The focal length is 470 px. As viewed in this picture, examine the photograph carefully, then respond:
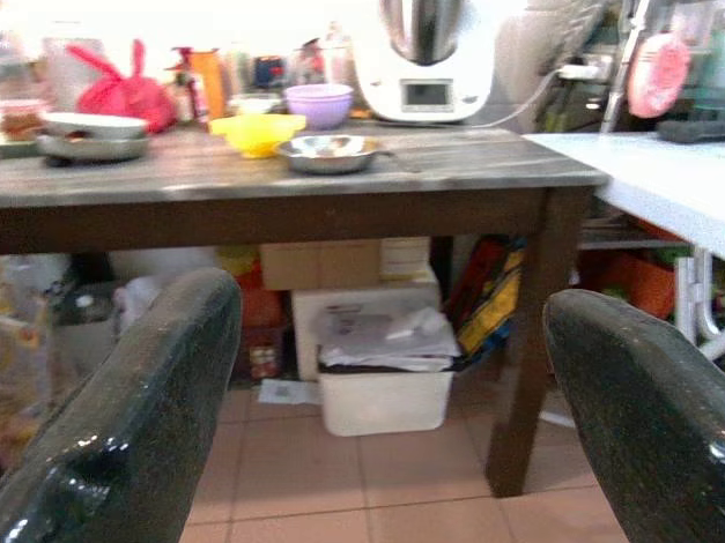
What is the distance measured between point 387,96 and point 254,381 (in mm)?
838

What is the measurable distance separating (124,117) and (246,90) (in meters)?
0.404

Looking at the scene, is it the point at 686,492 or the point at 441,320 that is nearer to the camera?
the point at 686,492

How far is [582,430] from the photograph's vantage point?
8.9cm

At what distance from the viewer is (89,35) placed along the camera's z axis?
1.048 meters

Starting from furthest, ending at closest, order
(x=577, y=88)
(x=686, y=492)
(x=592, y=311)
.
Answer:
1. (x=577, y=88)
2. (x=592, y=311)
3. (x=686, y=492)

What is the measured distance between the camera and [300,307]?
1.199m

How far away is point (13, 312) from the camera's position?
1.063 m

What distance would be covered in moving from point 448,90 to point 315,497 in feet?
2.987

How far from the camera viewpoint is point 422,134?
3.010ft

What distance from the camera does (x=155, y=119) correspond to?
3.016 feet

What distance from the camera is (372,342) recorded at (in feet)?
3.479

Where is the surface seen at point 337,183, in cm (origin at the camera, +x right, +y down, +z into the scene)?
(-3.3, -11.6, 61.5)

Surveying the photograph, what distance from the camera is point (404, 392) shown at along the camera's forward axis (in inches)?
42.47

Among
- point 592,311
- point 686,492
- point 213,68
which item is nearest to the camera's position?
point 686,492

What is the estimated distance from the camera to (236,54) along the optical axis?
1.113 m

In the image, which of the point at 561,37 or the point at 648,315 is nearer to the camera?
the point at 648,315

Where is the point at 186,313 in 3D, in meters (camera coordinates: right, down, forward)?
(-0.029, 0.007, 0.077)

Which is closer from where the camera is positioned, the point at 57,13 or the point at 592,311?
the point at 592,311

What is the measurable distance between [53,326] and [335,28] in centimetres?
97.3

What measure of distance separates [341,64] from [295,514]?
3.345ft

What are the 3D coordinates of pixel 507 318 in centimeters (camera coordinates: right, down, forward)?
(34.6, 11.2, 112.0)

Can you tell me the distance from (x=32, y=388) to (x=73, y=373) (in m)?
0.089
